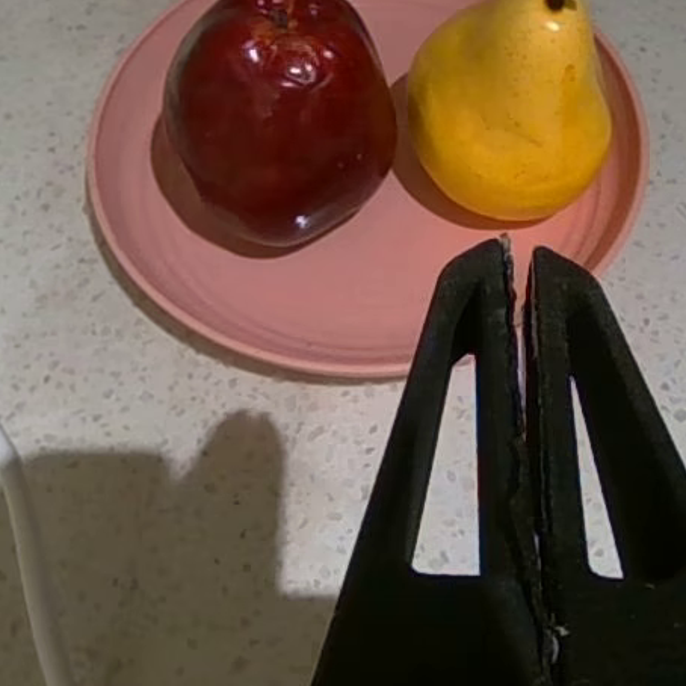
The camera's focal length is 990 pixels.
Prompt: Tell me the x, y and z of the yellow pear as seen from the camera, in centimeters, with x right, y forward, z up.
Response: (2.9, 30.2, 7.6)

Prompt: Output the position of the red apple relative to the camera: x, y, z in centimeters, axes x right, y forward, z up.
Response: (-3.9, 28.9, 7.1)

